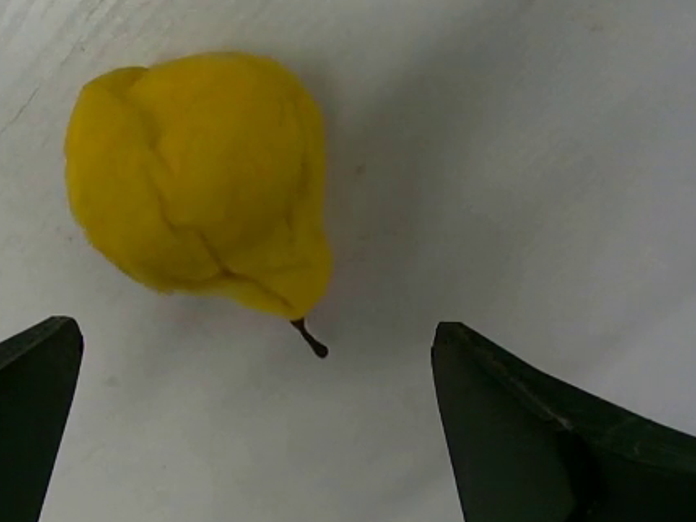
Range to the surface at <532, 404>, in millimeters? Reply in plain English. The estimated depth of the surface at <532, 404> from the camera is 96 mm.
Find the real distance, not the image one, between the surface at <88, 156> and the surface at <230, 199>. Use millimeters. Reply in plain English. Between the surface at <88, 156> and the surface at <230, 199>, the distance is 35 mm.
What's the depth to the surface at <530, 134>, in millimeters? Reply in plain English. The picture puts the surface at <530, 134> at a depth of 198 mm.
